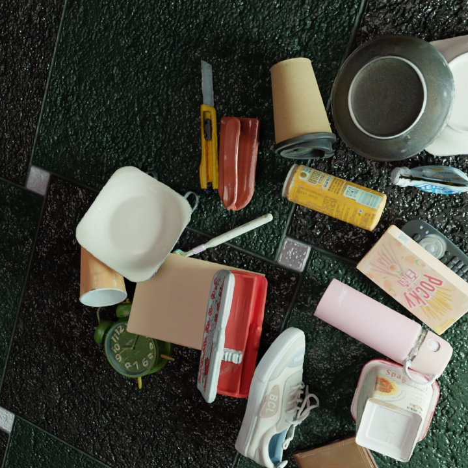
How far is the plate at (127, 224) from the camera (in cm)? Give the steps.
Opposite edges: (164, 183), (108, 267)
Physical span across the line of sight ≈ 16.7 cm
Span in the image = √((164 - 108)² + (267 - 183)²) = 101 px
Focal length ≈ 600 px
Depth = focal length · physical span / span in the image = 600 · 16.7 / 101 = 99.2 cm
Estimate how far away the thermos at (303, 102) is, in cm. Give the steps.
Opposite edges: (301, 57), (306, 159)
Physical span across the line of sight ≈ 15.0 cm
Span in the image = √((306 - 301)² + (159 - 57)²) = 102 px
Depth = focal length · physical span / span in the image = 600 · 15.0 / 102 = 88.2 cm
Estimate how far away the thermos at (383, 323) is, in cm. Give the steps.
Opposite edges: (321, 296), (444, 370)
Physical span across the line of sight ≈ 21.2 cm
Span in the image = √((444 - 321)² + (370 - 296)²) = 144 px
Depth = focal length · physical span / span in the image = 600 · 21.2 / 144 = 88.3 cm
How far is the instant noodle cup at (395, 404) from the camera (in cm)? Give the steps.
Opposite edges: (399, 364), (371, 450)
Physical span across the line of sight ≈ 13.2 cm
Span in the image = √((399 - 371)² + (450 - 364)²) = 90 px
Depth = focal length · physical span / span in the image = 600 · 13.2 / 90 = 88.0 cm
